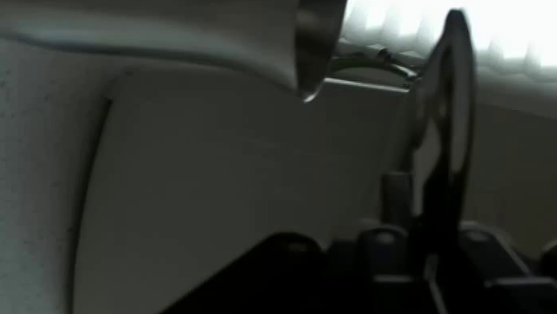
Pixel (356, 110) and pixel (178, 31): which is further from the camera?
Answer: pixel (356, 110)
Pixel (72, 208) and pixel (538, 99): which is further from the camera?
Answer: pixel (538, 99)
What's the straight distance from pixel (366, 132) over to pixel (72, 208)?
Answer: approx. 0.19 meters
Find the depth of pixel (305, 160).
Answer: approx. 0.38 meters
Distance from pixel (538, 99) to pixel (305, 160)?
Answer: approx. 0.55 meters
